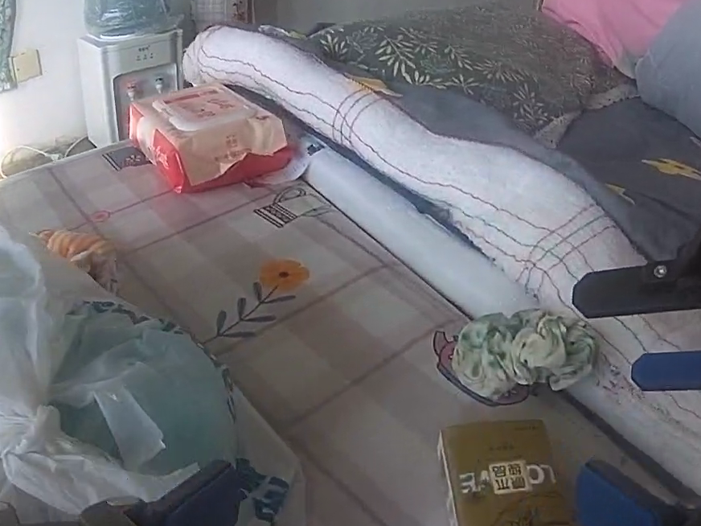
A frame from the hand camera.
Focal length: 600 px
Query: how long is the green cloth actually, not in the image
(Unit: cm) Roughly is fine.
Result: 8 cm
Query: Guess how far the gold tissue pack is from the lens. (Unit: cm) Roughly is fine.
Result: 27 cm
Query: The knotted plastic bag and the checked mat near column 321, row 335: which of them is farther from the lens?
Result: the checked mat
